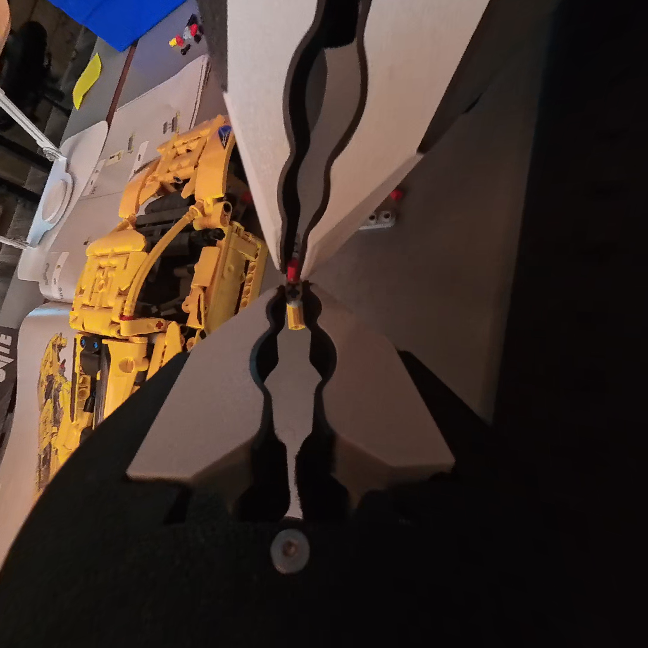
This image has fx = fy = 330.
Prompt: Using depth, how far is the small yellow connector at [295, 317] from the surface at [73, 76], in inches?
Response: about 145.8 in

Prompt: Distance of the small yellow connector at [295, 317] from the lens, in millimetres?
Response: about 143 mm

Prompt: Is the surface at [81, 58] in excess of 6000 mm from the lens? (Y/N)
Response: N

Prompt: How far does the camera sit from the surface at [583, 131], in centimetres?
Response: about 12.8 cm

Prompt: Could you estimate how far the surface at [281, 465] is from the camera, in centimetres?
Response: about 17.4 cm

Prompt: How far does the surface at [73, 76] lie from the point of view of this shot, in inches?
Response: about 98.8 in

